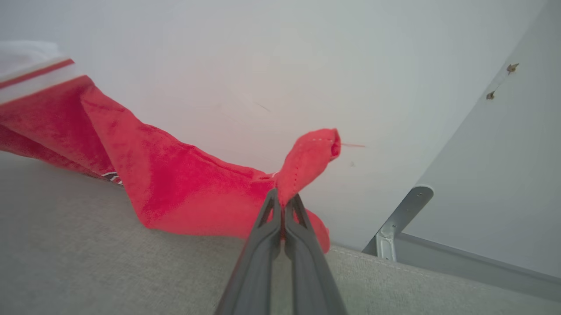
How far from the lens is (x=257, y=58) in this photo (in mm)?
258
